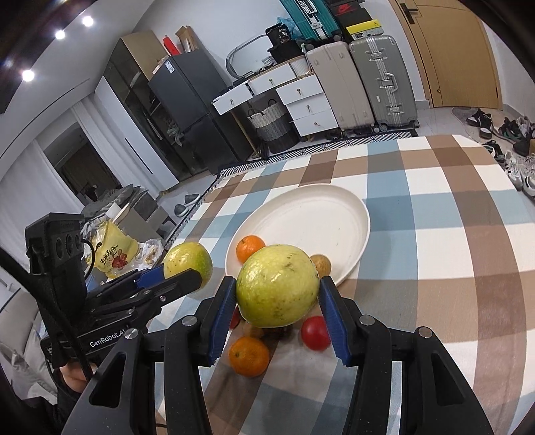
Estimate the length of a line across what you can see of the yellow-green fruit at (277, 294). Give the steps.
True span ≈ 5.1 cm
Edge pixels: (277, 245), (277, 327)
Span in pixels = 327 − 245 = 82 px
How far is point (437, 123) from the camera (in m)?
1.216
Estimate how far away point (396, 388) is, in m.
0.121
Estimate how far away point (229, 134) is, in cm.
209.5
